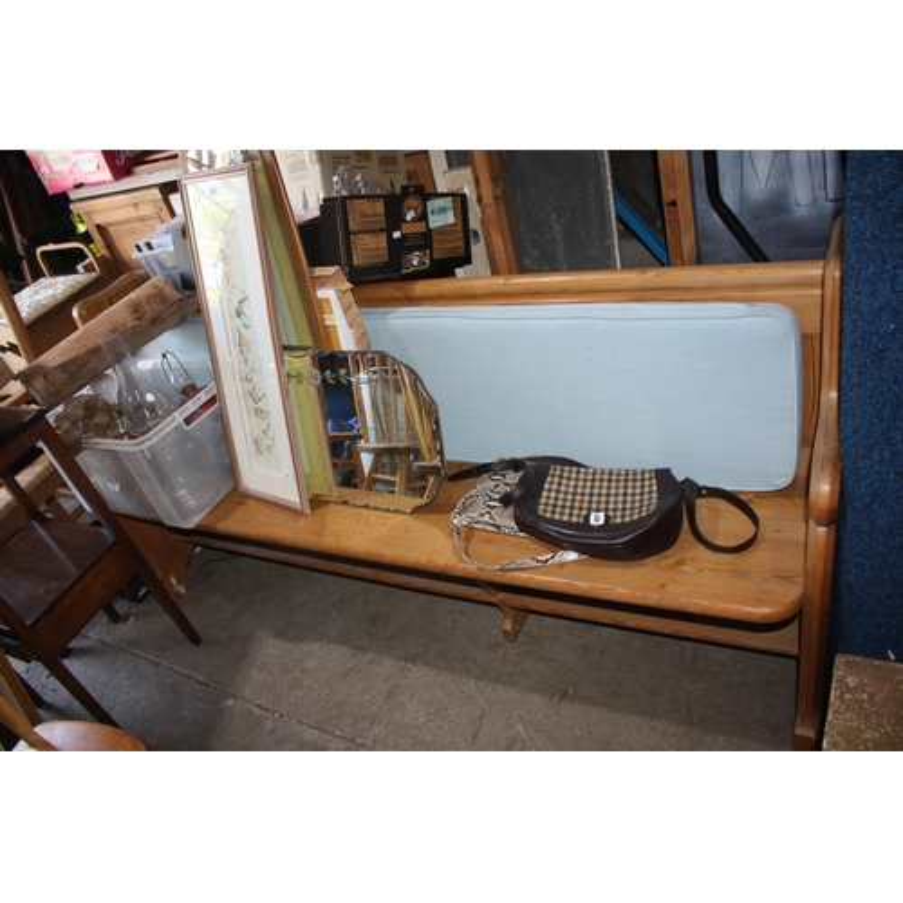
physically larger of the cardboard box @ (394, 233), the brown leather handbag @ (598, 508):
brown leather handbag
